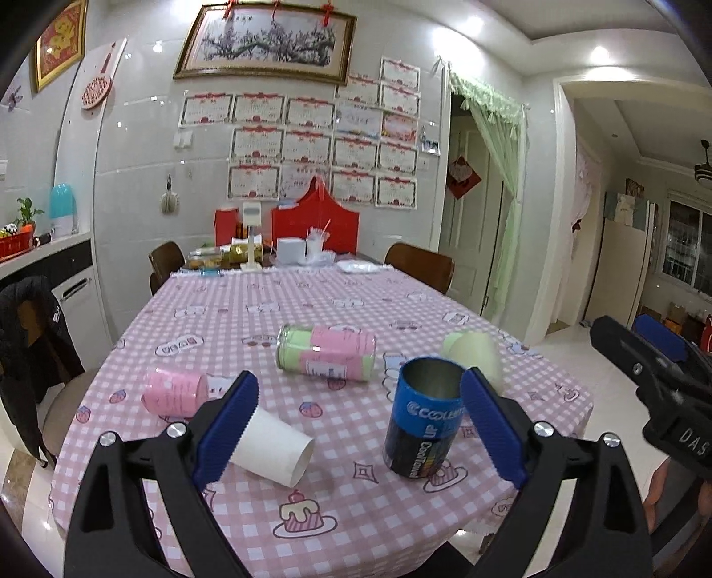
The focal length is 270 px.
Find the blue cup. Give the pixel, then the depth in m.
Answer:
(425,418), 0.194 m

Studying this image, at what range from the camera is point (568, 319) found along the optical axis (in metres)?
2.58

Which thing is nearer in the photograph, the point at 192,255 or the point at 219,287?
the point at 219,287

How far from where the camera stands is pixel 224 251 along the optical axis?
988 mm

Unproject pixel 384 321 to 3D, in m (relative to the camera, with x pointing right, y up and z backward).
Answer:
(0.057, -0.052, -0.594)

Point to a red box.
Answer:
(329, 222)

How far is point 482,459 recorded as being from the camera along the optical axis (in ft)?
0.80

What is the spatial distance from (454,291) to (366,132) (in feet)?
5.64

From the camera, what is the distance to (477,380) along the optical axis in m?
0.10

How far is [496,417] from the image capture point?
0.260ft

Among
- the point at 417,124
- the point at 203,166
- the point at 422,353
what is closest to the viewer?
the point at 422,353

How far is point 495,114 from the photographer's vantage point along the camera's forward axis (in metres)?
1.55

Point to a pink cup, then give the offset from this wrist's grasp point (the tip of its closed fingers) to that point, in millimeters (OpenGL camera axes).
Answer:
[176,394], offset (-197, -71, -107)

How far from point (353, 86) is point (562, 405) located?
5.441 feet

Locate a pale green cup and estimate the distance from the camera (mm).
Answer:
(474,356), 335 mm

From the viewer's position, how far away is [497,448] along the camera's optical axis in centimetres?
7.4

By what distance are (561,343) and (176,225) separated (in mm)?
3213

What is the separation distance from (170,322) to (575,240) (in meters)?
3.47

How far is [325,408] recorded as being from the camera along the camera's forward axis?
1.055ft

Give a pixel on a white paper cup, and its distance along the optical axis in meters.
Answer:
[272,445], 0.194 meters

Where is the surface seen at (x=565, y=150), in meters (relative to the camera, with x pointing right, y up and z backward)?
(1.643, 1.166, -1.470)

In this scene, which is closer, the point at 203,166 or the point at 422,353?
the point at 422,353
